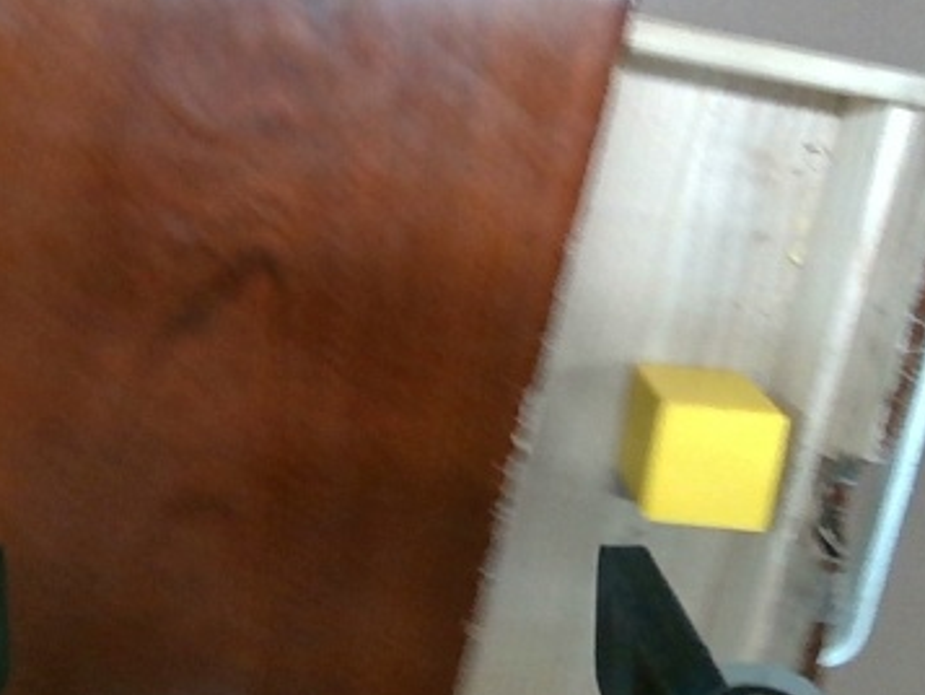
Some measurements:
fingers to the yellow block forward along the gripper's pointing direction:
21.1 centimetres
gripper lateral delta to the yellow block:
right by 13.7 centimetres
